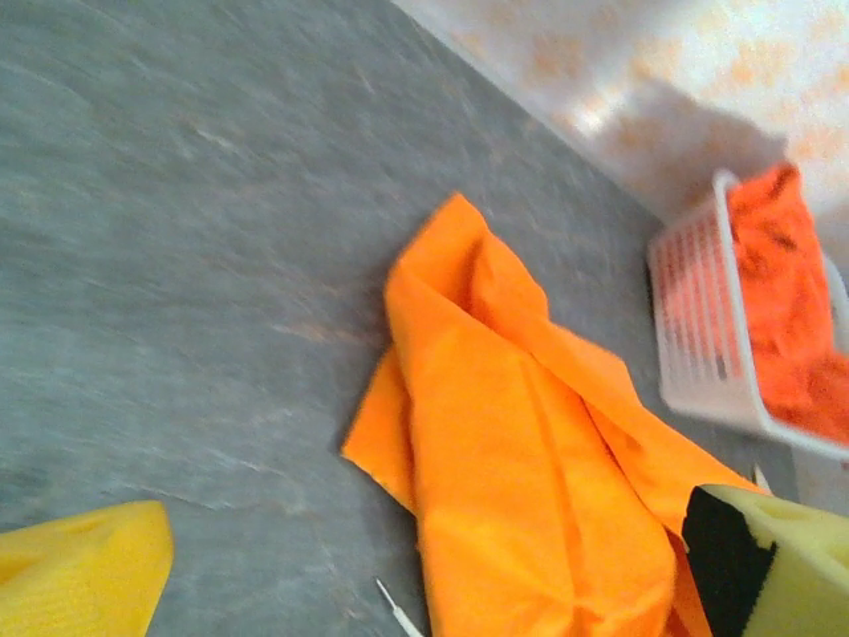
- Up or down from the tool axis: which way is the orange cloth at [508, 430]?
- Down.
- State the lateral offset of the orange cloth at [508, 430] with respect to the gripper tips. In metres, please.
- 0.049 m to the right.
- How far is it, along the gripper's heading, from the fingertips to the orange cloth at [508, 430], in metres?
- Roughly 0.180 m.
